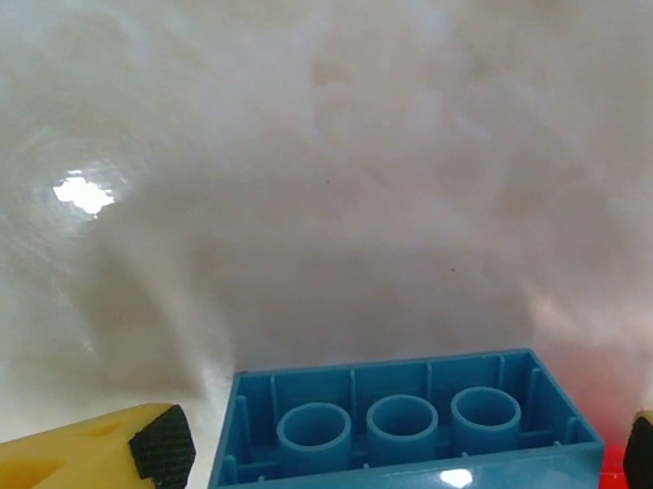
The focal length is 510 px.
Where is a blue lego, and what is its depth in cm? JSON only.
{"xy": [314, 481], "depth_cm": 7.8}
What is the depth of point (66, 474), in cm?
6.5
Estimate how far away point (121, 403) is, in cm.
10.1
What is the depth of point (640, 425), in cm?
9.0
